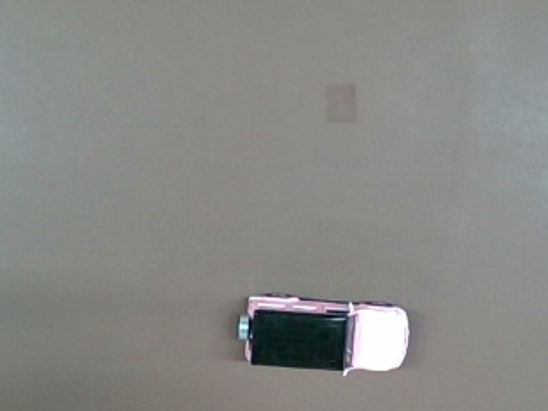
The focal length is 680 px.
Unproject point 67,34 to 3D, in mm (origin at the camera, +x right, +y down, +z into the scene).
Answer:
(-158, -130, 548)

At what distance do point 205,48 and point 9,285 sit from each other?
246 mm

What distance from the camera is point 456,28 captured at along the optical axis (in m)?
0.538

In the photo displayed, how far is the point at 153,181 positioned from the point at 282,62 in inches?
5.41

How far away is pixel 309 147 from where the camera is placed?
0.543 metres

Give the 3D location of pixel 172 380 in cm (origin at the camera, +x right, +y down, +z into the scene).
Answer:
(-8.3, 14.4, 54.9)

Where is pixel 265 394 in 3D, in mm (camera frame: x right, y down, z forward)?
(-7, 156, 546)

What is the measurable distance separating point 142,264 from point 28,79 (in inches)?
6.60

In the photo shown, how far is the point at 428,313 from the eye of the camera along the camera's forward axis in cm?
54.1

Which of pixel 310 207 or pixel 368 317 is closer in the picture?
pixel 368 317

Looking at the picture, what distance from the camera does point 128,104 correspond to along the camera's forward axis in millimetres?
547

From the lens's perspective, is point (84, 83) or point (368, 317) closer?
point (368, 317)

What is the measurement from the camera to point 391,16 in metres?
0.540

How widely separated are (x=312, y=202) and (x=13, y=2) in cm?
27.6

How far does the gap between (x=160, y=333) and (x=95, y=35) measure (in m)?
0.238

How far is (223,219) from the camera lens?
546 mm

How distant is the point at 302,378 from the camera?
0.545 m

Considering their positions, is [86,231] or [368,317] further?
[86,231]

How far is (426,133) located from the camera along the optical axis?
54.0 cm

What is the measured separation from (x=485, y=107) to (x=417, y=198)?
88mm

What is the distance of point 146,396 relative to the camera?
21.63 inches
